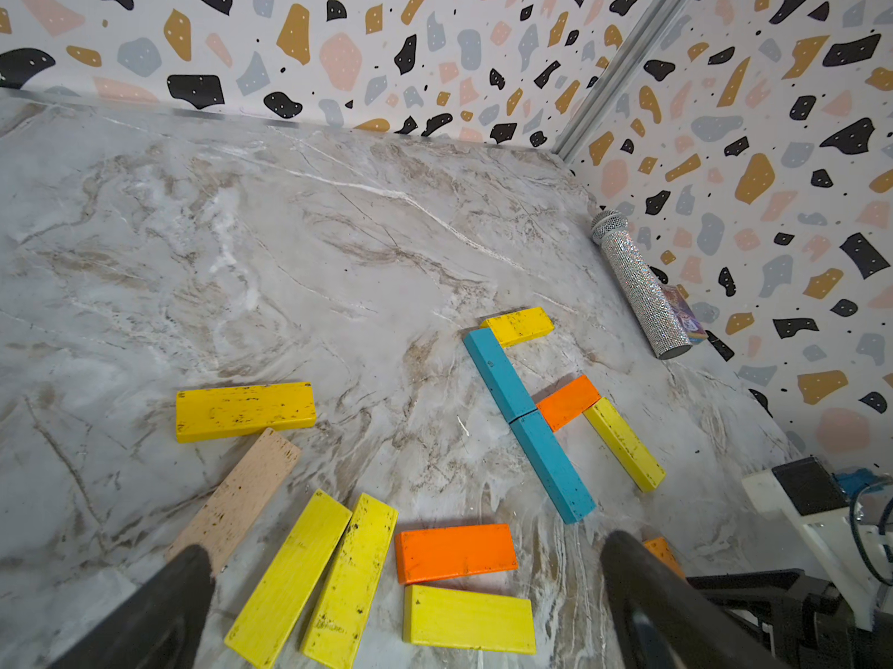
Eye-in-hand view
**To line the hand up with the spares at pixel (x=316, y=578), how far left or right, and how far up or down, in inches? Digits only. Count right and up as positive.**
-1.8, -5.1

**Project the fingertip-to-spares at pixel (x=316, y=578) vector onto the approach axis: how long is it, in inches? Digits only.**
3.1

